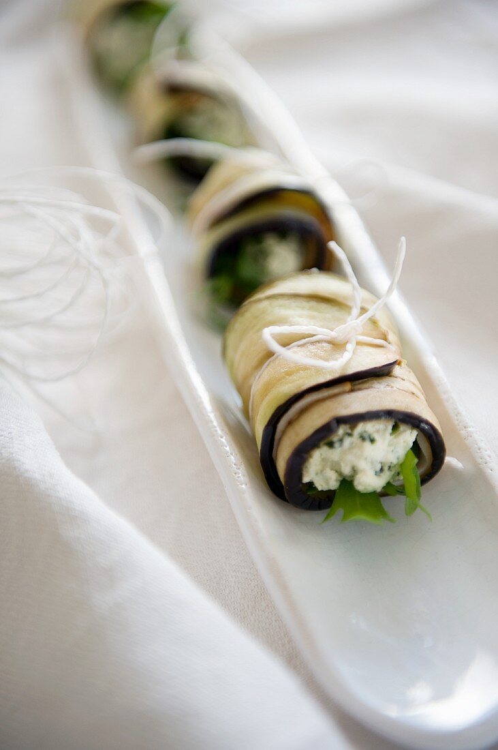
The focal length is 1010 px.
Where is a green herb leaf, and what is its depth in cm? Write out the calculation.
Position in the image: (357, 505)
Opposite edges: (334, 498), (394, 519)
Apparent size = sqrt((394 - 334)^2 + (519 - 498)^2) = 64 px
Actual size: about 1.4 cm
Depth = focal length * actual size / apparent size = 1010 * 1.4 / 64 = 22.1 cm
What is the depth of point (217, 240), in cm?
28.9
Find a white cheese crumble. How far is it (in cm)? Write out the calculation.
Position in the image: (360, 455)
Opposite edges: (302, 476), (415, 436)
Apparent size = sqrt((415 - 302)^2 + (476 - 436)^2) = 120 px
Actual size: about 2.6 cm
Depth = focal length * actual size / apparent size = 1010 * 2.6 / 120 = 21.9 cm
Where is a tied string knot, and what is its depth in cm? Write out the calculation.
Position in the image: (342, 330)
Opposite edges: (287, 360), (405, 252)
Apparent size = sqrt((405 - 287)^2 + (360 - 252)^2) = 160 px
Actual size: about 3.6 cm
Depth = focal length * actual size / apparent size = 1010 * 3.6 / 160 = 22.7 cm
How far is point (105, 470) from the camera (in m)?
0.265
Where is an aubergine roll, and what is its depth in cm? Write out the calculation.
Position in the image: (332, 406)
Opposite edges: (266, 286), (408, 514)
Apparent size = sqrt((408 - 266)^2 + (514 - 286)^2) = 269 px
Actual size: about 5.9 cm
Depth = focal length * actual size / apparent size = 1010 * 5.9 / 269 = 22.2 cm
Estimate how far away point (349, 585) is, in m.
0.220
